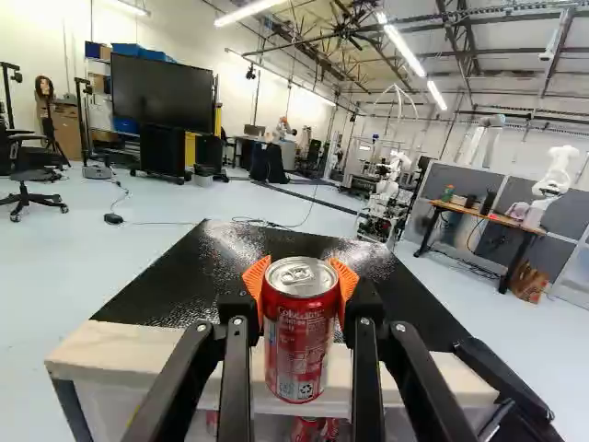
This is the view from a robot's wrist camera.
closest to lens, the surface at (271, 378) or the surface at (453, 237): surface at (271, 378)
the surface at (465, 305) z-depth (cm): 193.5
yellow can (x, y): no yellow can in view
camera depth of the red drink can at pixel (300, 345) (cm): 16.4
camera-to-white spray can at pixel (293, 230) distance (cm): white spray can not found
